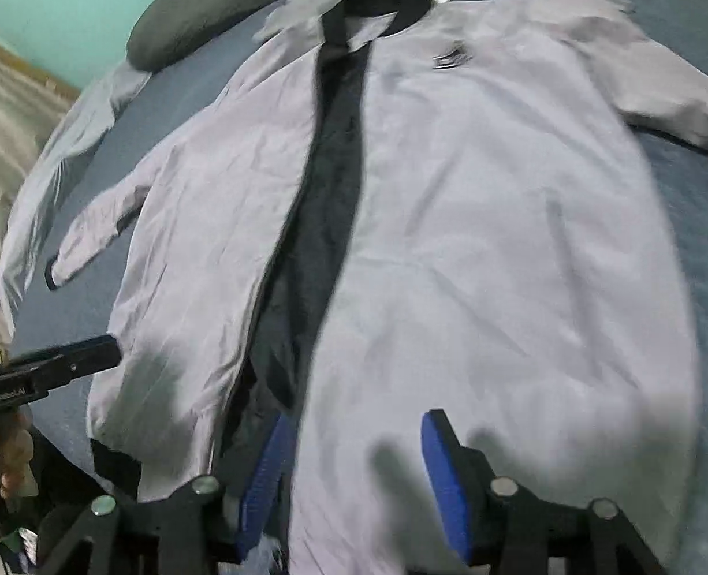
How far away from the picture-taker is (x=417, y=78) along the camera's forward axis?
29.8 cm

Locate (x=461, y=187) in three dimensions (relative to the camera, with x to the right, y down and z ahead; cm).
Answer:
(7.1, -6.8, 22.5)

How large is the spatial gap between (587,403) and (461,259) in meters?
0.108

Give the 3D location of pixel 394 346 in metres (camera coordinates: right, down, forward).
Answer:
(0.023, 0.034, 0.204)

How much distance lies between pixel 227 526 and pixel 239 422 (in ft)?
0.602

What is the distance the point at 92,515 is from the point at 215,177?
1.226 ft

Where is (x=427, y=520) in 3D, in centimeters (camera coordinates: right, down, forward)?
(3.7, 11.7, 14.9)

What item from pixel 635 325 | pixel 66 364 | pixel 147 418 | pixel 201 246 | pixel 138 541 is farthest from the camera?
pixel 201 246

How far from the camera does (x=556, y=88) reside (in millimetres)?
210

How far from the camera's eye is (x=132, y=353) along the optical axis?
0.993ft

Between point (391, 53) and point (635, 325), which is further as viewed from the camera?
point (391, 53)

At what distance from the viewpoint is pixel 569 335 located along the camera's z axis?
152 mm

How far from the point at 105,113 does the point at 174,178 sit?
87.6 cm

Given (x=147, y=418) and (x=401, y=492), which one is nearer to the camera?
(x=401, y=492)

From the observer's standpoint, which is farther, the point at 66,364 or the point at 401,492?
the point at 66,364

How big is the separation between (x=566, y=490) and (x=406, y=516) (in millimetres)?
83

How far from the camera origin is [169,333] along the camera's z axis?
29.3cm

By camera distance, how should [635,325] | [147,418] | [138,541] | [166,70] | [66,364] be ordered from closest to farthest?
[138,541] → [635,325] → [66,364] → [147,418] → [166,70]

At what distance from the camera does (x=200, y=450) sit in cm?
22.4

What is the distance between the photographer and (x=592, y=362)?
14.5 centimetres

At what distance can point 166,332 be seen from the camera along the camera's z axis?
0.969 feet

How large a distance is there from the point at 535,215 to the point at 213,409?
0.254 metres

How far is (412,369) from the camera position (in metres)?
0.192
